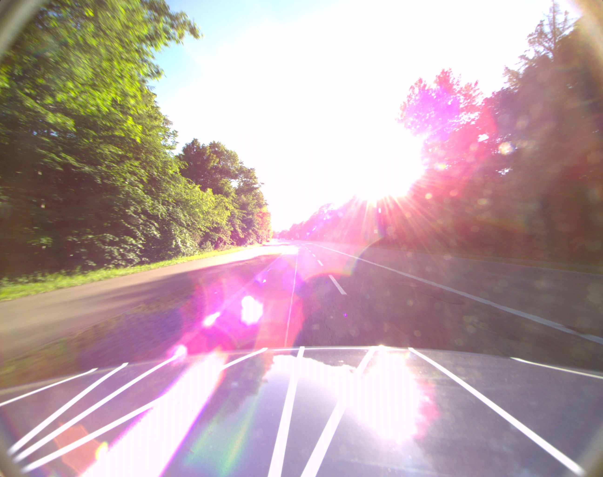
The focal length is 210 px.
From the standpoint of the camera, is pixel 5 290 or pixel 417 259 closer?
pixel 5 290

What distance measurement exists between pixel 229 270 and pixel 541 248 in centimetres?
1993

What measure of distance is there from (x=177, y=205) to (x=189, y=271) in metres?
5.91

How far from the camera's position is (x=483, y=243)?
63.3 ft

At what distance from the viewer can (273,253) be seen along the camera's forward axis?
73.2ft

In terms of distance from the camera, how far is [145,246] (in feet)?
46.1

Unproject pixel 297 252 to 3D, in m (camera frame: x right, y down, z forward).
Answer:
(-0.58, 1.31, 24.37)

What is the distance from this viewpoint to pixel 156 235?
12.7m

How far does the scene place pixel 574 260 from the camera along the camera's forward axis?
12.1 metres

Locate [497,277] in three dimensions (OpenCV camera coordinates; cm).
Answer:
(726, 137, 790)

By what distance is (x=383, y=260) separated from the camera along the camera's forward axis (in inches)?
545

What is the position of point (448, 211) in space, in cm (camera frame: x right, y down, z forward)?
(1376, -280, 1994)

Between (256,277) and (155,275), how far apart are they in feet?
15.4

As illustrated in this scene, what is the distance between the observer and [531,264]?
1166 cm

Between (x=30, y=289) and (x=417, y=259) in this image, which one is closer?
(x=30, y=289)

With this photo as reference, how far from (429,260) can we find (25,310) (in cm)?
1680

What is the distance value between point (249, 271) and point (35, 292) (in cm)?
693

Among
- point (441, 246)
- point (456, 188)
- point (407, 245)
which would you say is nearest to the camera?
point (456, 188)

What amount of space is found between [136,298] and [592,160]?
67.8ft

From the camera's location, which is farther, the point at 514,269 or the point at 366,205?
the point at 366,205

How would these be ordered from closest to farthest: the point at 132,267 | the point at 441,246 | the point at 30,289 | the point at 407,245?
1. the point at 30,289
2. the point at 132,267
3. the point at 441,246
4. the point at 407,245

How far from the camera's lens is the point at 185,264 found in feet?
44.6

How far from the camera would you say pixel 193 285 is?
7708 millimetres
